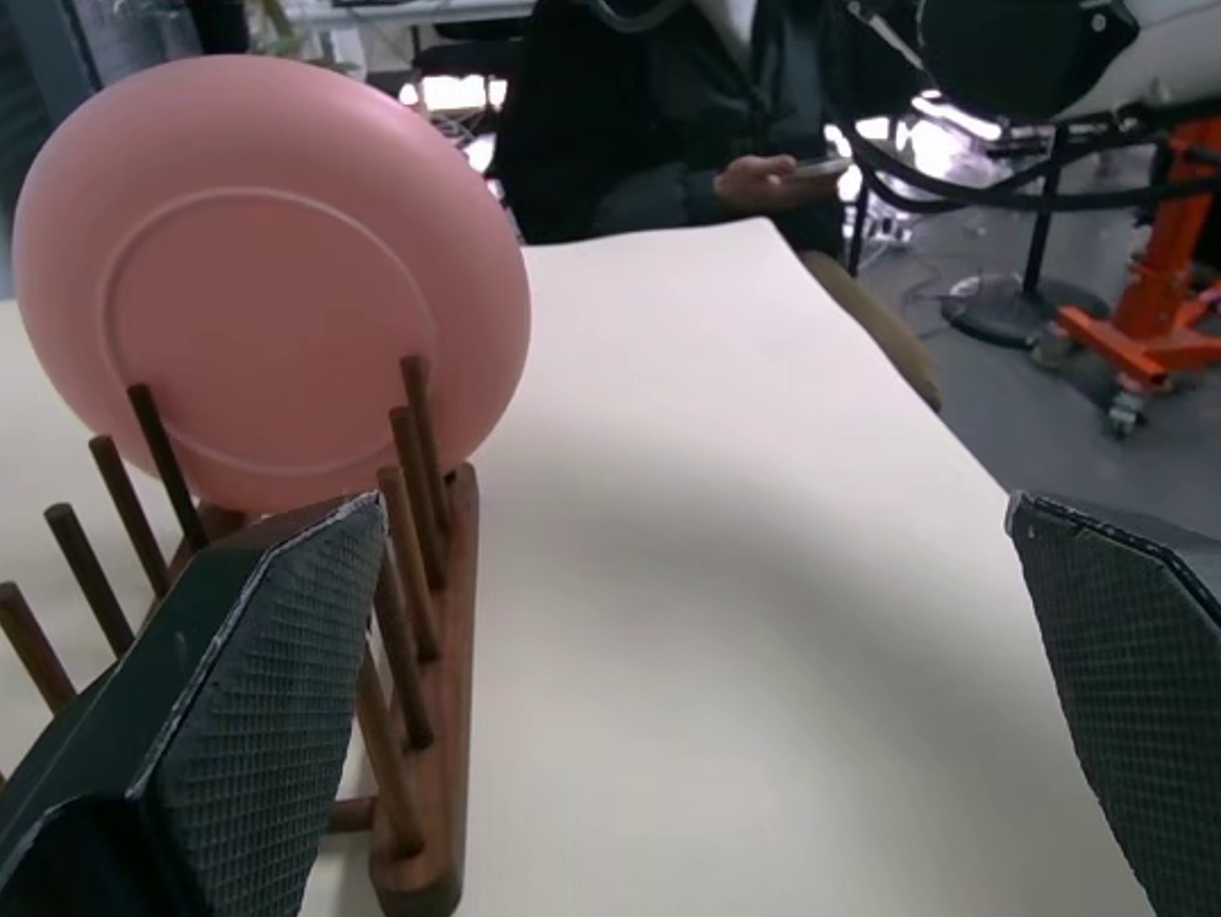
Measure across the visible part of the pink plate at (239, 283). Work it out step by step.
Physical size ≈ 18.6 cm
Edges: (31, 338), (503, 214)
Apparent size = √((503 − 31)² + (338 − 214)²) = 488 px
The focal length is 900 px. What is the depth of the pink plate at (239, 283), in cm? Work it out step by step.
Depth = focal length × physical size ÷ apparent size = 900 × 18.6 ÷ 488 = 34.3 cm
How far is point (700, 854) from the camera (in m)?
0.265
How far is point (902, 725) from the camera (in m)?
0.301
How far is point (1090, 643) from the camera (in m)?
0.086
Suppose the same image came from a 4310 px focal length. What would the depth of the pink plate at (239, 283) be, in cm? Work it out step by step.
Depth = focal length × physical size ÷ apparent size = 4310 × 18.6 ÷ 488 = 164.3 cm
